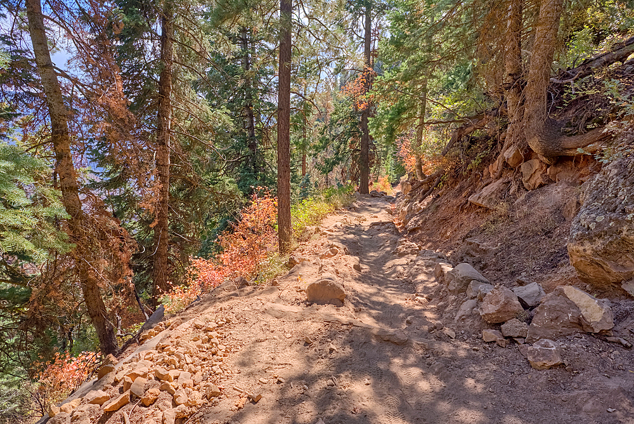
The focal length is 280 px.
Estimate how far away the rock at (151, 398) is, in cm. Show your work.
Opposite edges: (157, 388), (144, 405)
Actual size ≈ 21.7 cm
Size in the image = √((157 - 144)² + (405 - 388)²) = 21 px
Distance from the camera = focal length × actual size / size in the image = 280 × 21.7 / 21 = 289.3 cm
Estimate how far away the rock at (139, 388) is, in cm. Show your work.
Opposite edges: (145, 378), (134, 394)
Actual size ≈ 20.8 cm
Size in the image = √((145 - 134)² + (394 - 378)²) = 19 px
Distance from the camera = focal length × actual size / size in the image = 280 × 20.8 / 19 = 306.5 cm
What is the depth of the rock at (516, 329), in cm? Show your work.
Opposite edges: (501, 328), (528, 328)
Actual size ≈ 30.1 cm
Size in the image = 528 - 501 = 27 px
Distance from the camera = focal length × actual size / size in the image = 280 × 30.1 / 27 = 312.1 cm
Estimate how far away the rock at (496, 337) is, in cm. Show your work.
Opposite edges: (482, 333), (506, 341)
Actual size ≈ 29.5 cm
Size in the image = √((506 - 482)² + (341 - 333)²) = 25 px
Distance from the camera = focal length × actual size / size in the image = 280 × 29.5 / 25 = 330.4 cm
